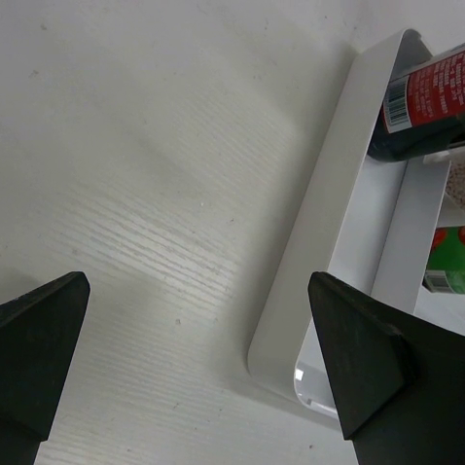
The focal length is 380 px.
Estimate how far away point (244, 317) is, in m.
0.233
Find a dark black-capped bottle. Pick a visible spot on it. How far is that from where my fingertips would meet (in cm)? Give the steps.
Where the fingertips would meet: at (196, 281), depth ≈ 14.9 cm
Dark black-capped bottle: at (463, 97), depth ≈ 22.4 cm
Ahead = object depth - fingertip depth = 22.4 - 14.9 = 7.5 cm
Right of the fingertips ≈ 15.7 cm
Down from the fingertips ≈ -10.1 cm
Straight-line distance = sqrt(ahead^2 + right^2 + down^2) = sqrt(7.5^2 + 15.7^2 + (-10.1)^2) = 20.1 cm
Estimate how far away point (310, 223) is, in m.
0.241
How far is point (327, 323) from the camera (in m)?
0.129
